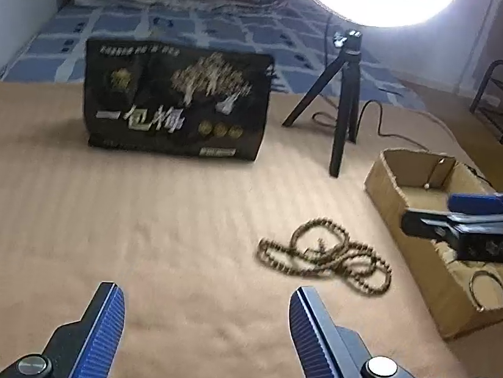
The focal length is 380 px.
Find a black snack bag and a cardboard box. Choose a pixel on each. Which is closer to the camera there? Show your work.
Black snack bag: at (160, 96), depth ≈ 46.1 cm
Cardboard box: at (394, 190), depth ≈ 41.4 cm
Comparison: 41.4 < 46.1
Answer: cardboard box
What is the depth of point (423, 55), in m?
1.770
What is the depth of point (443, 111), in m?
1.657
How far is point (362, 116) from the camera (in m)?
0.675
